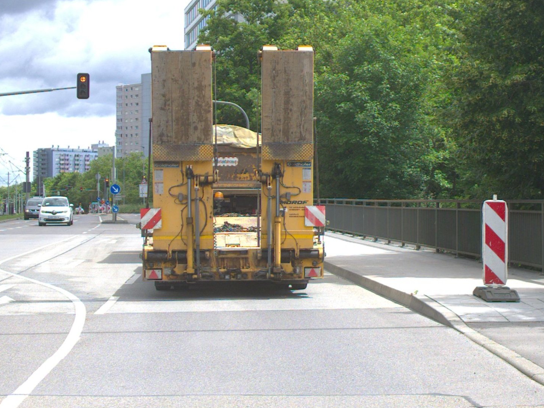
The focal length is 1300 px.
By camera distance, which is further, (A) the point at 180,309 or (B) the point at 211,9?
(B) the point at 211,9

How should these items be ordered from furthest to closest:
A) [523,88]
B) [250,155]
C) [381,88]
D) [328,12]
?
[328,12], [381,88], [250,155], [523,88]

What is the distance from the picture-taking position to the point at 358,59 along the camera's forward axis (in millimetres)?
54457

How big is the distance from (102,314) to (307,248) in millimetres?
3254

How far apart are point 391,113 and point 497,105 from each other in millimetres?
30853

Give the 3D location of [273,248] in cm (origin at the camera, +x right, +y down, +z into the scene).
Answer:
(2, 61, 1779)

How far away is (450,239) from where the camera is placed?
28915 millimetres

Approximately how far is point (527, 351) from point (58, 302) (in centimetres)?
805

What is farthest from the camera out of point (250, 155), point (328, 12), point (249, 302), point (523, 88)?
point (328, 12)

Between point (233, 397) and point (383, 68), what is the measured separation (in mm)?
44201

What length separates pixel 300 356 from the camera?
38.9ft

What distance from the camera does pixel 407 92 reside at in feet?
179

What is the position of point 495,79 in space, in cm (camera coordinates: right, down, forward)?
(383, -211, 2215)

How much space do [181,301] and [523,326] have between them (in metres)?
5.73

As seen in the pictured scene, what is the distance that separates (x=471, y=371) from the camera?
10931 millimetres

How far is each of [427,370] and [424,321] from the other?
13.2 ft

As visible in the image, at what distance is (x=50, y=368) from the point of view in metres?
11.0

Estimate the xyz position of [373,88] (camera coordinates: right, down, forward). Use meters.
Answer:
(4.09, -4.64, 52.36)

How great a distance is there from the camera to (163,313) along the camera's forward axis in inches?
634

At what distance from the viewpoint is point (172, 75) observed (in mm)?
17515

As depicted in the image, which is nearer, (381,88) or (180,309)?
(180,309)

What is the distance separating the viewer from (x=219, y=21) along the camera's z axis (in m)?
74.0

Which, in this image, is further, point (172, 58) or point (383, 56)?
point (383, 56)
